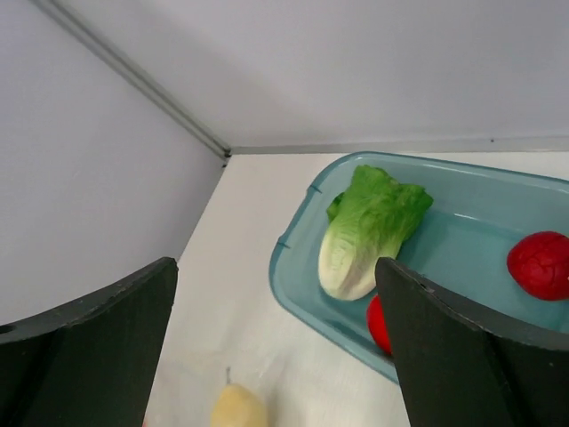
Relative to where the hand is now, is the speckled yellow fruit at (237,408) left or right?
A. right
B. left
B. left
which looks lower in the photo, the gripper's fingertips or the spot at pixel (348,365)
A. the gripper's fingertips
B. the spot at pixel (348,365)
B. the spot at pixel (348,365)
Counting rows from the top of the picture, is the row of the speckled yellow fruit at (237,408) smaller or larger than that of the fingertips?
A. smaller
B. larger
B. larger
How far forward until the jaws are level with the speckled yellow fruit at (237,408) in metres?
0.013 m
